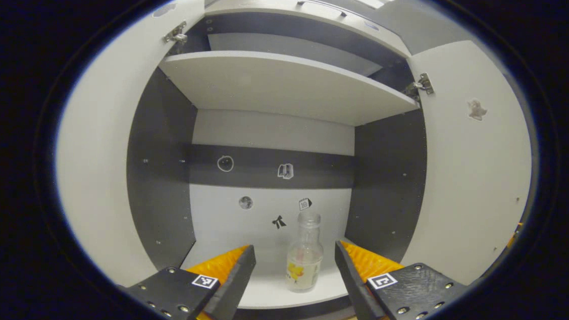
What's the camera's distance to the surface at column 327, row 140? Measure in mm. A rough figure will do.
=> 470 millimetres
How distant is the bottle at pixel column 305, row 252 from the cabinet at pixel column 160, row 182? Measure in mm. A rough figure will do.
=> 287 millimetres
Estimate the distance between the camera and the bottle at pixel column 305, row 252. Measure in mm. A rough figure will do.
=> 222 millimetres
